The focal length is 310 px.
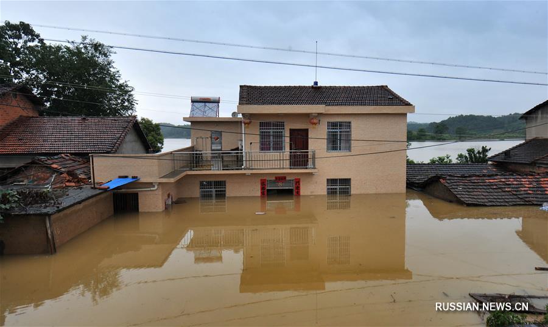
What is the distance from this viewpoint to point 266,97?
14.7m

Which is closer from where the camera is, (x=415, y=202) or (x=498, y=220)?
(x=498, y=220)

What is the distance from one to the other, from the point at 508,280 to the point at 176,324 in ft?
19.5

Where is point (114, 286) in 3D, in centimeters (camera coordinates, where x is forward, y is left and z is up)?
(579, 297, -229)

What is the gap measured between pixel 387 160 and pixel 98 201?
459 inches

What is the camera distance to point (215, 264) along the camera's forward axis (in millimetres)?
6797

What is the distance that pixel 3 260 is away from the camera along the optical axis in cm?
695

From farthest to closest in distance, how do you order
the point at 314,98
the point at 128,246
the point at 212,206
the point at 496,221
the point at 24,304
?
1. the point at 314,98
2. the point at 212,206
3. the point at 496,221
4. the point at 128,246
5. the point at 24,304

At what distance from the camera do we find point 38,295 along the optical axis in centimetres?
542

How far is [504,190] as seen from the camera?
12594 millimetres

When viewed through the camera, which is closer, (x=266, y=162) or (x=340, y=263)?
(x=340, y=263)

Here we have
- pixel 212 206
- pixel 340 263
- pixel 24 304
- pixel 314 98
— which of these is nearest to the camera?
pixel 24 304

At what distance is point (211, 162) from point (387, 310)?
34.4 ft

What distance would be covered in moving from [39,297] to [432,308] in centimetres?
653

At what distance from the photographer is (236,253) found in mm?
7465

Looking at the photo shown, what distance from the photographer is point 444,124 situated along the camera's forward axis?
115 ft

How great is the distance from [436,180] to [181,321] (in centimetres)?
1287

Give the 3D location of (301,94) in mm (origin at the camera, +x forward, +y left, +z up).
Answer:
(15180, -1325, 3349)

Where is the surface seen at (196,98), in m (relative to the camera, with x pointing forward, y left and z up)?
(17.27, 4.32, 3.61)

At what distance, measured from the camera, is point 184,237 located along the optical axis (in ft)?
28.8

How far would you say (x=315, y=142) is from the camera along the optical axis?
13852 mm

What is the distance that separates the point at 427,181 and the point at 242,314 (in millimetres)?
12802

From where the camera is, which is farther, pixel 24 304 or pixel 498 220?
pixel 498 220
